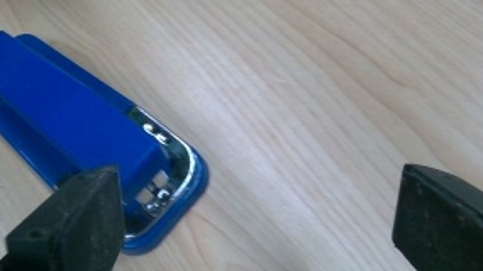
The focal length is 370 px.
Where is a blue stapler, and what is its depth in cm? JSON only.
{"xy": [73, 127], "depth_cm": 15.1}
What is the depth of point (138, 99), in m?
0.195
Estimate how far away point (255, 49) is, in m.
0.204
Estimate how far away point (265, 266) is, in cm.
16.4
